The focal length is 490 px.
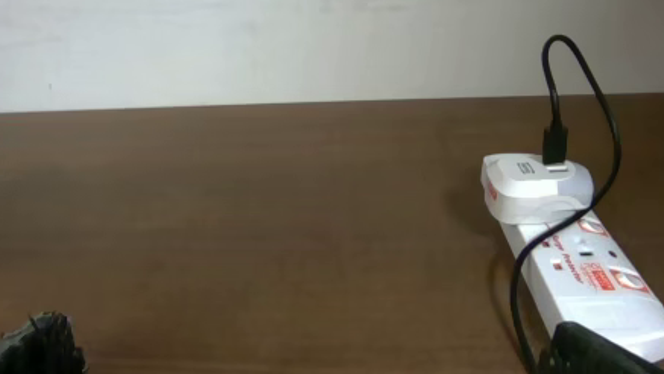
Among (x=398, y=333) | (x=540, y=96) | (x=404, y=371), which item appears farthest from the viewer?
(x=540, y=96)

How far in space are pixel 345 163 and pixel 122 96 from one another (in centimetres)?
31.9

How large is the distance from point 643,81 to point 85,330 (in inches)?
25.70

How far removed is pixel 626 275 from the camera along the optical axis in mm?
314

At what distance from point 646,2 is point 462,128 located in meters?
0.26

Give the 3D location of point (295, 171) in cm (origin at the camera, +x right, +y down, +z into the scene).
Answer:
(-3.6, -1.6, 47.9)

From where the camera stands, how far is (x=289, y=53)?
0.58 meters

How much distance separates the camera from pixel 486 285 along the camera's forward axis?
1.129 ft

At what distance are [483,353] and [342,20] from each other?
402mm

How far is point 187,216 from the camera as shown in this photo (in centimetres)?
41.9

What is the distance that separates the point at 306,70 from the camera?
597 millimetres

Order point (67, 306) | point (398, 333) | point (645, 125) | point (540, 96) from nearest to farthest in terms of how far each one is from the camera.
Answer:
point (398, 333) → point (67, 306) → point (645, 125) → point (540, 96)

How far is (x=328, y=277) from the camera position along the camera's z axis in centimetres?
35.4

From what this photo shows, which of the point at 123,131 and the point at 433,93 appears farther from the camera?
the point at 433,93

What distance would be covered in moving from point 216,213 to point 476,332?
229 millimetres

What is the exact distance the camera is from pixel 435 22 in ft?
1.86

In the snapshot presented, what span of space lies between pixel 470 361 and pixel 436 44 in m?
0.40

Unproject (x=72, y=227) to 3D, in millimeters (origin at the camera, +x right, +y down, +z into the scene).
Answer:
(-221, 34, 411)

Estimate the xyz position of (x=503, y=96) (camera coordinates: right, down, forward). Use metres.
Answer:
(0.214, -0.113, 0.617)

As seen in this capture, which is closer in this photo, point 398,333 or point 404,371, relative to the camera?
point 404,371

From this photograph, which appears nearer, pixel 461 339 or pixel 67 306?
pixel 461 339

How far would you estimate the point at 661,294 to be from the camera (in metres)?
0.33

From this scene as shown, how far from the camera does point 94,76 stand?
0.60 meters
